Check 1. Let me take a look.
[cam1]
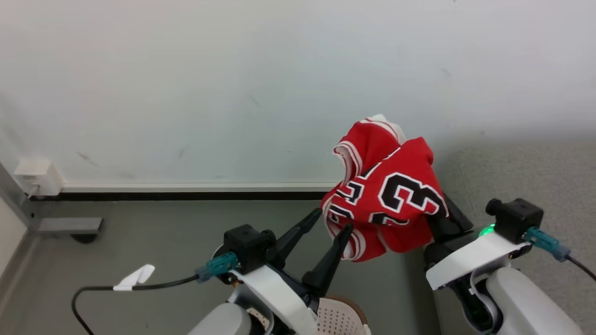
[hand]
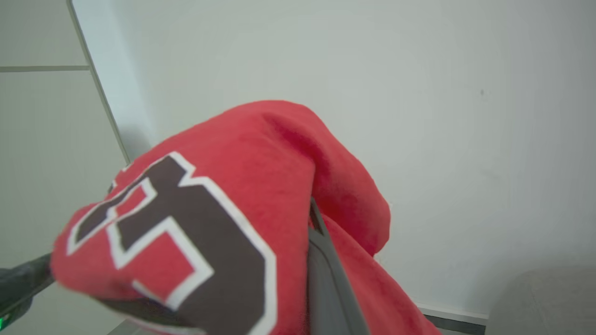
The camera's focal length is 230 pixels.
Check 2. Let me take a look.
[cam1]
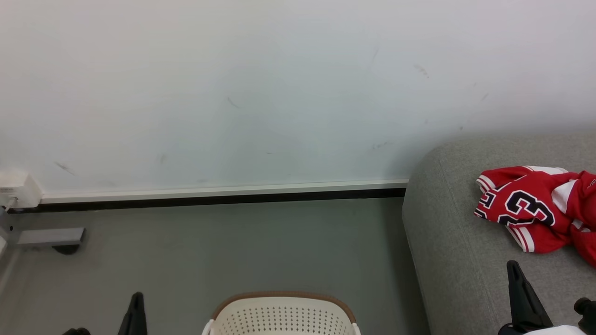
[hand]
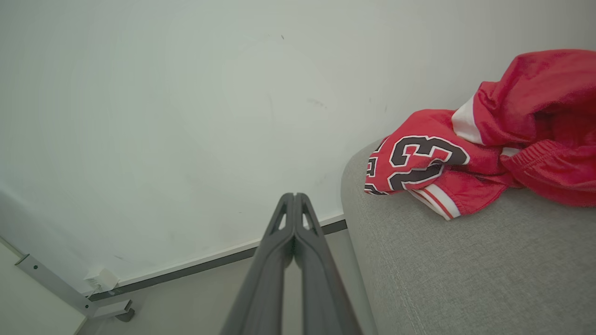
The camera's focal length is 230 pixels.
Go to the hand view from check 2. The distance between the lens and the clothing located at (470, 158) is 22.0 cm.
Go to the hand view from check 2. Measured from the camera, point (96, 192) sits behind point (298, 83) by 16.6 cm.
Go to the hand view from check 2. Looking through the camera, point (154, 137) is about 62.6 cm away.
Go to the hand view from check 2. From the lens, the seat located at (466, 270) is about 20.0 cm away.
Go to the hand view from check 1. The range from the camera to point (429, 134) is 44.9 cm.
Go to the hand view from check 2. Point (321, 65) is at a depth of 53.2 cm.
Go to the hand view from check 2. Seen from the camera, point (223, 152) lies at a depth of 64.7 cm.
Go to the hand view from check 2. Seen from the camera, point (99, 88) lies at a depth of 56.0 cm.
